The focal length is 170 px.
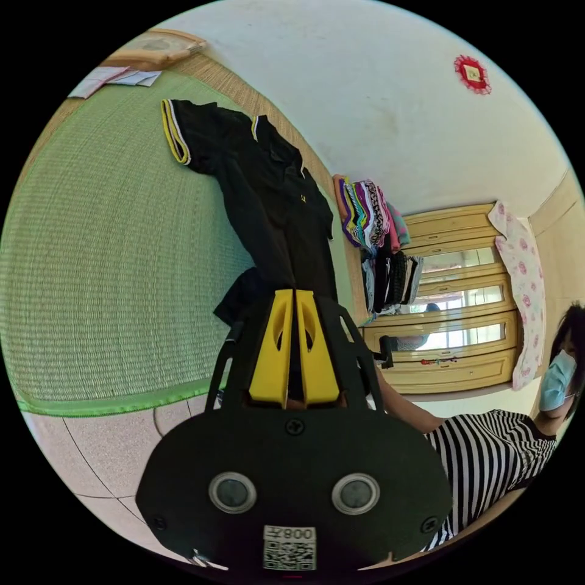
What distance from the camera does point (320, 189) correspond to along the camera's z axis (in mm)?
657

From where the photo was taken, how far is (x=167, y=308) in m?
0.172

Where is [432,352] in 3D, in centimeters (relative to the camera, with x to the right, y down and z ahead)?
(123.3, 48.2, 120.3)

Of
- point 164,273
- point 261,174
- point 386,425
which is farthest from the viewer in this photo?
point 261,174

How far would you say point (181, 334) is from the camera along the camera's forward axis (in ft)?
0.596

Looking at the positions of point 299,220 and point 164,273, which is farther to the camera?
point 299,220

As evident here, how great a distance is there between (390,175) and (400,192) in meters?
0.243

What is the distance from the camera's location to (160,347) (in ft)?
0.513

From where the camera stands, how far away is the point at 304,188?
0.511m

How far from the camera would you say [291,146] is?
45.8 cm

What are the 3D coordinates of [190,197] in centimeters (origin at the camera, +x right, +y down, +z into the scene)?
(-15.7, -15.1, 20.3)

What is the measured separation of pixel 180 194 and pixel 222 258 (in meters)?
0.121

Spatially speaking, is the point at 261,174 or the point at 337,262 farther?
the point at 337,262

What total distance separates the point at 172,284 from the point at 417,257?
4.598ft

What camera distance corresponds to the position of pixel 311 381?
67 mm

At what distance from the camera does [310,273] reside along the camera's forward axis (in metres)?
0.471

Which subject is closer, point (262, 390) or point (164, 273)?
point (262, 390)

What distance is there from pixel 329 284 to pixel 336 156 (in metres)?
0.742

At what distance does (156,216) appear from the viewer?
0.162 m

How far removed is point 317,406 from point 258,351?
36mm

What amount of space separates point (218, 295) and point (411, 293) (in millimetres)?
1220

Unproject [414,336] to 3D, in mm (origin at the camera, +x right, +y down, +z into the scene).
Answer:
(1083, 337, 1310)

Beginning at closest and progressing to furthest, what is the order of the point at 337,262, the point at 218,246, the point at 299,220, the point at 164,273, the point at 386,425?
the point at 386,425, the point at 164,273, the point at 218,246, the point at 299,220, the point at 337,262
